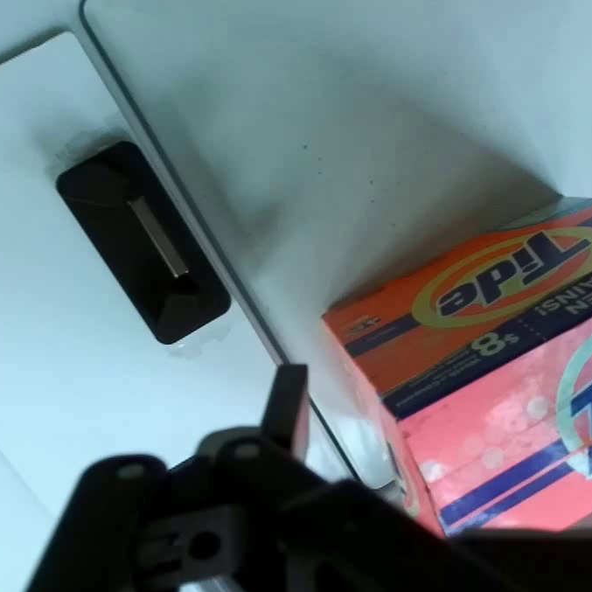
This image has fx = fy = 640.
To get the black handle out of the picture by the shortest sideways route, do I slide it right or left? Left.
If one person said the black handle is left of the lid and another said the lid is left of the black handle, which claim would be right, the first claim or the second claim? The first claim.
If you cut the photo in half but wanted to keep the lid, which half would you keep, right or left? Right.
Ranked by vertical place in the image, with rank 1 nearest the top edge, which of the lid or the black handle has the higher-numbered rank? The black handle.
